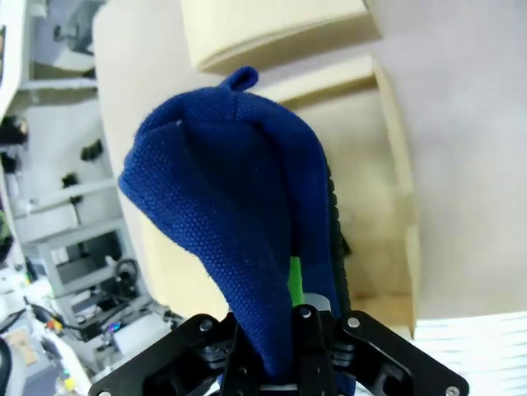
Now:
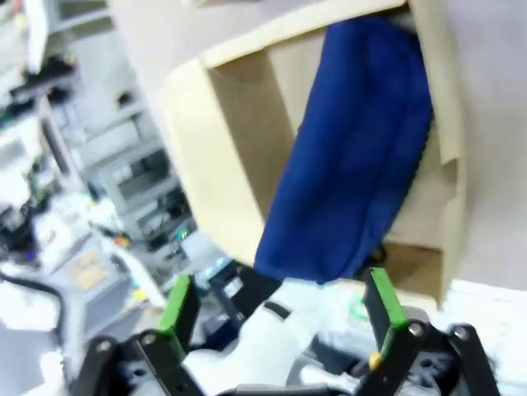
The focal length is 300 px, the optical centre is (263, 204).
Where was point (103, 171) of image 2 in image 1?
[43, 246]
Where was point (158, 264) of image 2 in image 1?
[89, 355]
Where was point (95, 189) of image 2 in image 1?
[33, 266]
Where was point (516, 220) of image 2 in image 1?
[466, 253]
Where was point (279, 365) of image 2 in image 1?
out of view
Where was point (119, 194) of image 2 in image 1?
[57, 274]
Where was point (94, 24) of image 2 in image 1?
[58, 93]
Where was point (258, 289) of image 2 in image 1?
hidden
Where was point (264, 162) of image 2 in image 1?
hidden
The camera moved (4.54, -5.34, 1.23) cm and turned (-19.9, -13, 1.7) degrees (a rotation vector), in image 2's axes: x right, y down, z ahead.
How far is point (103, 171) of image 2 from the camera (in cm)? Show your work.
In image 1: (43, 246)
Lens distortion: too large to triangulate
Depth: about 170.8 cm
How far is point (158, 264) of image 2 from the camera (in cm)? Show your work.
In image 1: (89, 355)
Lens distortion: too large to triangulate
Depth: about 210.4 cm
